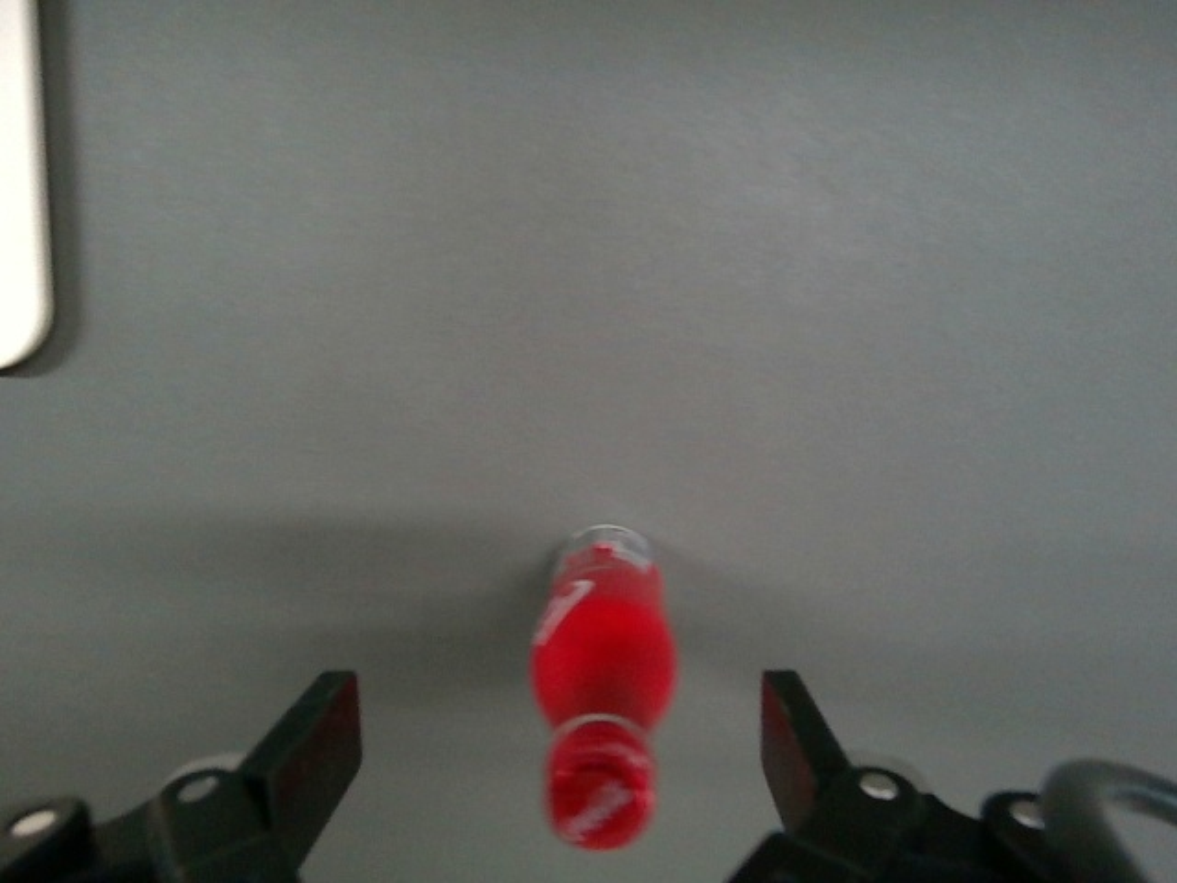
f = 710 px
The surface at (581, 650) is 13.0cm above the table.
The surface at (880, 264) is 0.0cm above the table.
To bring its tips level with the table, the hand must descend 19.8cm.
